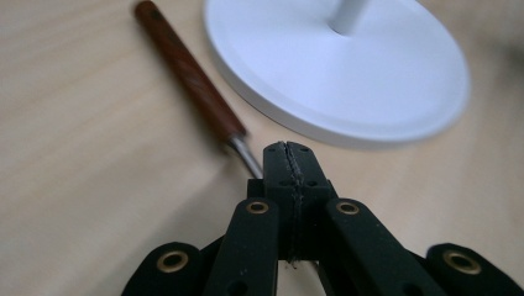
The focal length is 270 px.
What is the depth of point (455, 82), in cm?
20.0
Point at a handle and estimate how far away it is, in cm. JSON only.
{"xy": [192, 77], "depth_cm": 15.1}
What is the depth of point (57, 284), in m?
0.11
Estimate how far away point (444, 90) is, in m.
0.19
